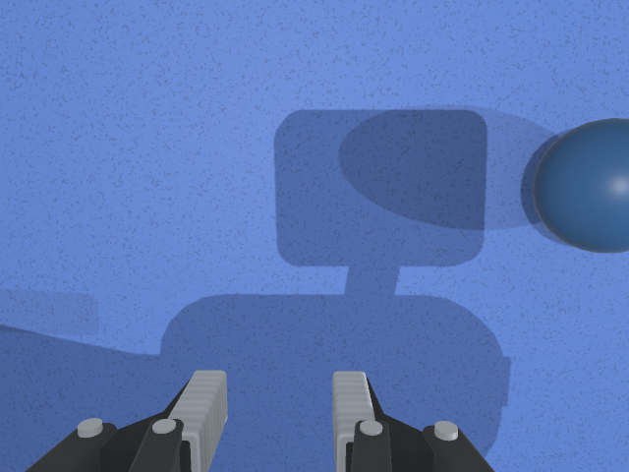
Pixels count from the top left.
farther of point (524, 356) and the ball at pixel (587, 187):
Point (524, 356).
depth to point (369, 215):
6 in.
point (116, 419) depth from viewpoint:
7 in.
the ball at pixel (587, 187) to point (311, 81) straight line:
3 in.
d(point (348, 111), point (116, 419)):
6 in.
point (194, 217) z distance from camera:
6 in.
point (462, 201) distance from lens:
6 in.
camera-to-point (348, 111) distance:
6 in.
